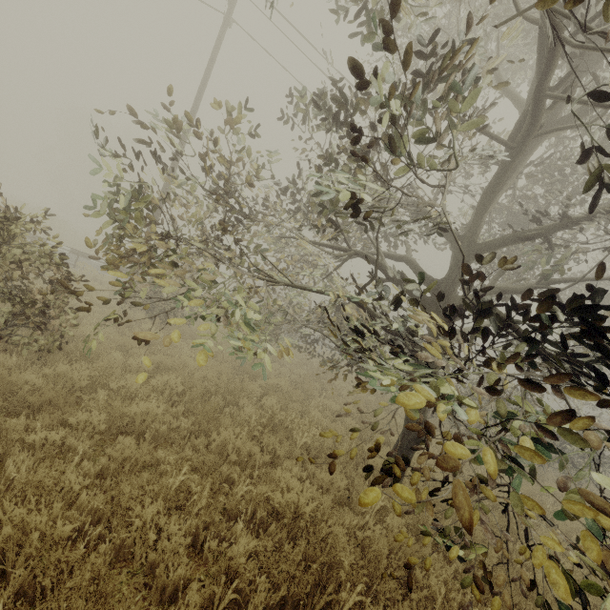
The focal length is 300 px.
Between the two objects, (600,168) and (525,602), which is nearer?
(600,168)

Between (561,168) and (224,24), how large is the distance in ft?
38.8

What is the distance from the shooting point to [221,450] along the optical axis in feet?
16.8

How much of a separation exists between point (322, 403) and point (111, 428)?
6196 millimetres

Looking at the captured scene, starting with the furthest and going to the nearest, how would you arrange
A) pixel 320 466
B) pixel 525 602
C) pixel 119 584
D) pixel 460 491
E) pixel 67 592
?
pixel 320 466 > pixel 525 602 > pixel 119 584 > pixel 67 592 > pixel 460 491

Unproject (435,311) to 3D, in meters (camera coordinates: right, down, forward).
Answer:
(2.68, 0.13, 6.29)

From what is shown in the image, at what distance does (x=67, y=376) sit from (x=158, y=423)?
207 cm

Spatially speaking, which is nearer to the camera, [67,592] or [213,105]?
[67,592]

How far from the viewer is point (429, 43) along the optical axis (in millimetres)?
3109

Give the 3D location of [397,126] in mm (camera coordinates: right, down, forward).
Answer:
(1141, -2194, 3744)

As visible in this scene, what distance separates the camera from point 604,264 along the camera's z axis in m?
2.41

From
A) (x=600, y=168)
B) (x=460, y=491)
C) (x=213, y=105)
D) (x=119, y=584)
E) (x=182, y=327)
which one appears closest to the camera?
(x=460, y=491)

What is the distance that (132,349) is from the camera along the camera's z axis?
8.20 metres

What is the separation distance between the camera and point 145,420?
204 inches

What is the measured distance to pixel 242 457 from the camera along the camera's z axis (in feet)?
16.4

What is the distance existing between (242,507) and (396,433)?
6.20 metres

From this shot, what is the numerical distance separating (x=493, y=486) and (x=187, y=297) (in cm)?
348

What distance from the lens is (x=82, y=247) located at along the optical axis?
2427 centimetres

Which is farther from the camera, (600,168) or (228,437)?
(228,437)

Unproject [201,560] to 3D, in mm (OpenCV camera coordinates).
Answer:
(-1193, 2953, 3520)

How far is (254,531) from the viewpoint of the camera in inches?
159
